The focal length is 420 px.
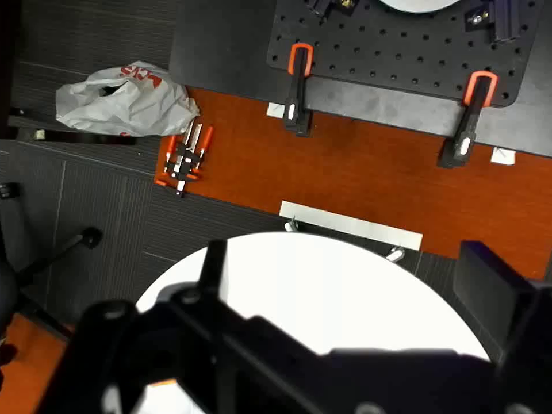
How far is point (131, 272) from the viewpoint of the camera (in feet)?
4.922

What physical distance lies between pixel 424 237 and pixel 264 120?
63.1cm

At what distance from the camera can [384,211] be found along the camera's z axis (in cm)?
135.9

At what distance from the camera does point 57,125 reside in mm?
1484

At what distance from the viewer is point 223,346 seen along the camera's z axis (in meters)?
0.090

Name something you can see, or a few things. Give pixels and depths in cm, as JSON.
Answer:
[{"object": "table", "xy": [310, 281], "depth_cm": 59.7}]

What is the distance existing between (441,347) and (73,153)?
4.467 feet

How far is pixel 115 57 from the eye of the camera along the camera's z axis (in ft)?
4.646

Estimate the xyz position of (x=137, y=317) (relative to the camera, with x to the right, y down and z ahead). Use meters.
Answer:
(-0.036, 0.028, 0.107)

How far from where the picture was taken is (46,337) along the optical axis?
1567mm

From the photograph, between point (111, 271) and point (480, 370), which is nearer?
point (480, 370)

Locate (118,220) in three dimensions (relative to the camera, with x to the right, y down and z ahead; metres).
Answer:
(-0.557, 0.048, 1.477)

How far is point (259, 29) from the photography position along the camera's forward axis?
0.629 m

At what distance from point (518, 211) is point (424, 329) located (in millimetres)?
890

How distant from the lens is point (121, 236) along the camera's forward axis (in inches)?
58.40

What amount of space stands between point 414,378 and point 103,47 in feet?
5.175

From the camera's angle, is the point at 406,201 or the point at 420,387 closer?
the point at 420,387

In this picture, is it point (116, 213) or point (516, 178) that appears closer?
point (516, 178)
